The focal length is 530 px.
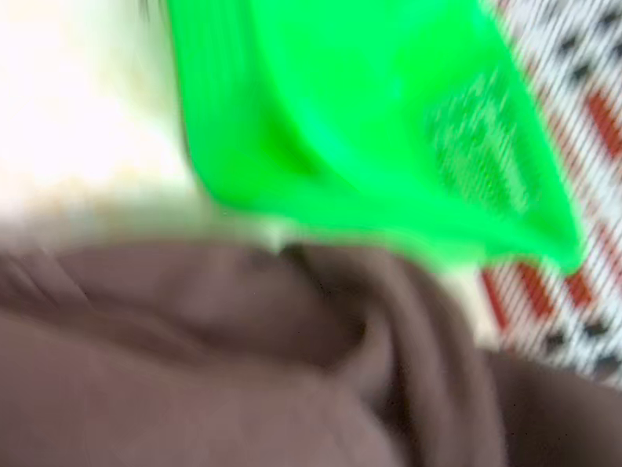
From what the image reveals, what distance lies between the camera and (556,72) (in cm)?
68.6

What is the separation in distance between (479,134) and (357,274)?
0.406 meters

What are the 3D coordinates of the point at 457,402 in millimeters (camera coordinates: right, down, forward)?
(47, 55, 199)

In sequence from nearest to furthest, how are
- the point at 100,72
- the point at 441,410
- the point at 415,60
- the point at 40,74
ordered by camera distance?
1. the point at 441,410
2. the point at 40,74
3. the point at 100,72
4. the point at 415,60

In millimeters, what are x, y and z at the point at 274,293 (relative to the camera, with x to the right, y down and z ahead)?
(-15, 23, 219)

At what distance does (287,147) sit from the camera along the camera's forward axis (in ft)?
0.930

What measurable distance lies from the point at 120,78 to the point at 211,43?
5.8cm

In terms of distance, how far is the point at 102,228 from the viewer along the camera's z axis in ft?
0.856

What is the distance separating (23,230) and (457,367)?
0.186 meters

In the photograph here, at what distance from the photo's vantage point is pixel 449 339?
21.2cm

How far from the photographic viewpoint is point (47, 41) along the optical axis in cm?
28.3

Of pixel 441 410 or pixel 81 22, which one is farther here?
pixel 81 22

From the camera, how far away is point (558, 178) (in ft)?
1.794

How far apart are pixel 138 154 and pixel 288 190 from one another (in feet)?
0.290

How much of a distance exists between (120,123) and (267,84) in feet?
0.302

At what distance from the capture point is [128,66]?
0.329 metres

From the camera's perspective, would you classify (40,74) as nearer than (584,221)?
Yes

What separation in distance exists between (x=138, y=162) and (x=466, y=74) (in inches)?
15.77

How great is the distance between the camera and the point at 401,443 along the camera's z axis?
18.9cm

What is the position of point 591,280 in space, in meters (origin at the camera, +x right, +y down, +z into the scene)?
(0.261, 0.051, 0.638)

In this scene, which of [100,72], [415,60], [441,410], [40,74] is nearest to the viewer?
[441,410]

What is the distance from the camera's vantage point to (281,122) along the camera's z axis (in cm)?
27.2
